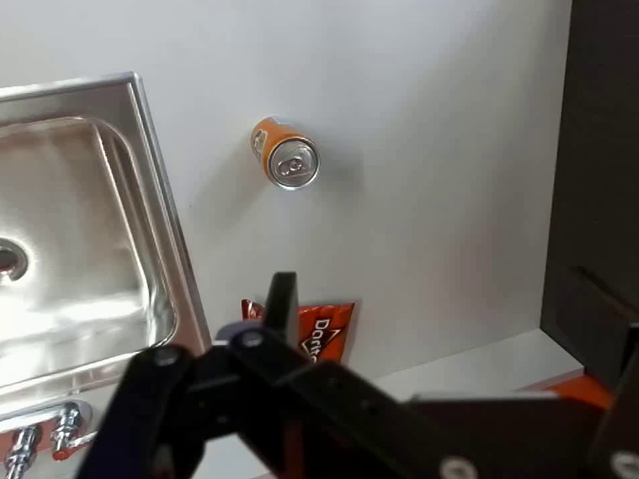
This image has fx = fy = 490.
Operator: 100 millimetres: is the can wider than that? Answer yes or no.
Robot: no
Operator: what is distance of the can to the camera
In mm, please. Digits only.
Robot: 465
